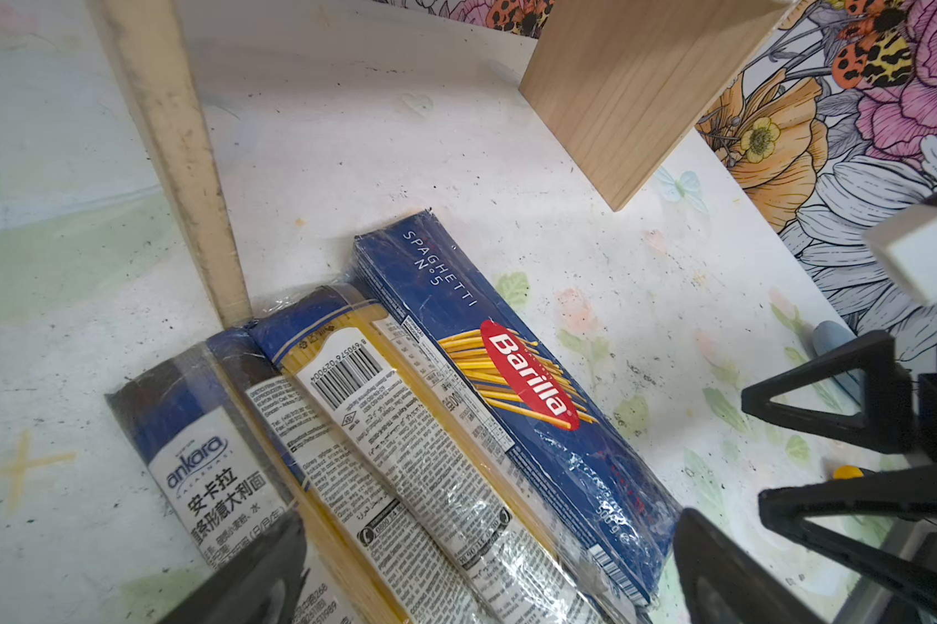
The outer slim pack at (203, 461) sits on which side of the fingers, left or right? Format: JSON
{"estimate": "left"}
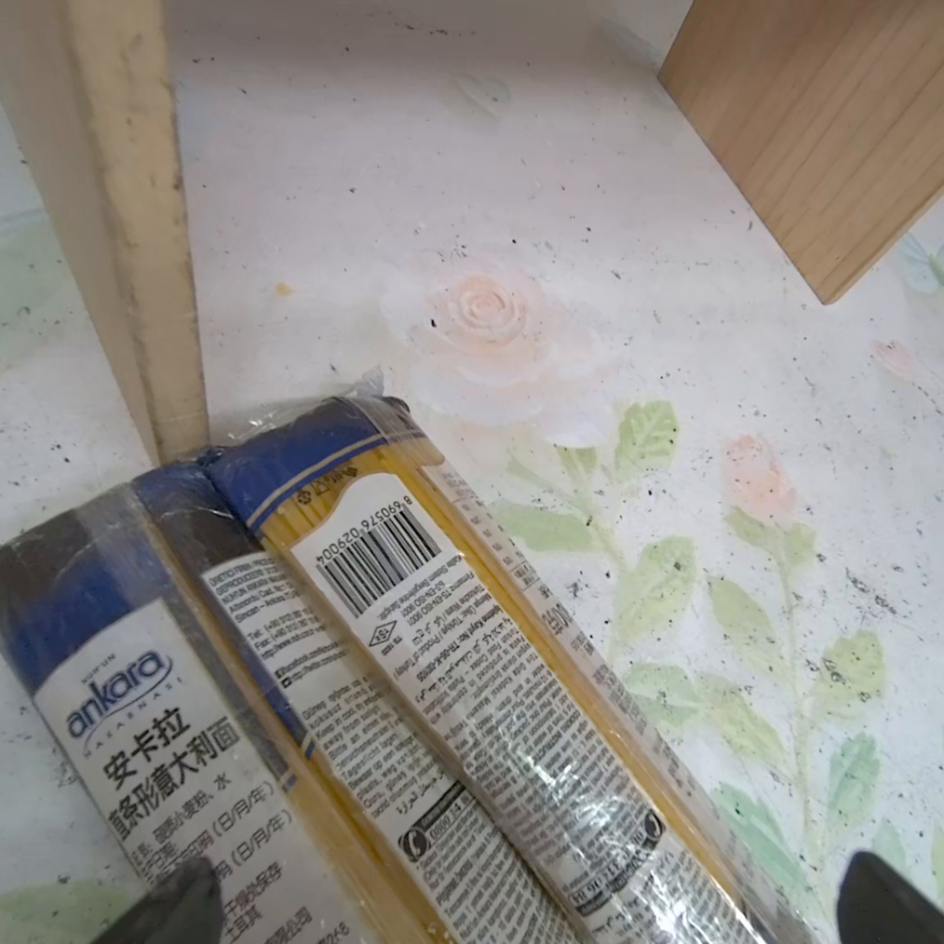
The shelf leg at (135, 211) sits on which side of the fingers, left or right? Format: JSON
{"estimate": "left"}
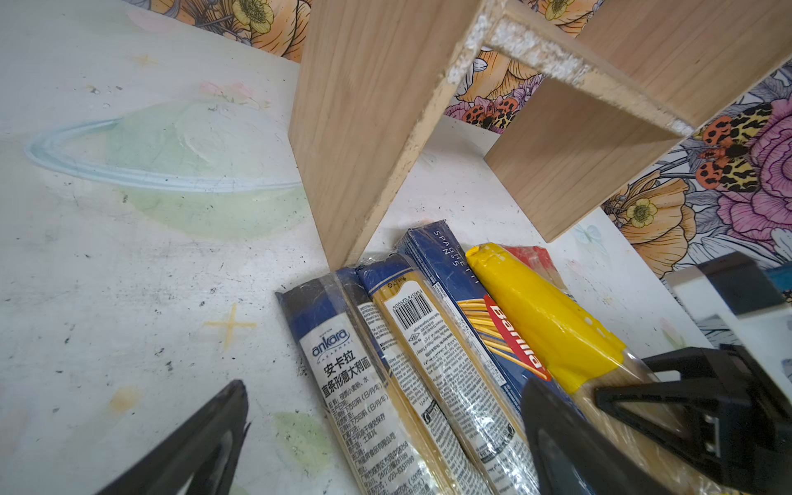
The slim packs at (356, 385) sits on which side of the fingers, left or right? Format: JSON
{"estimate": "left"}
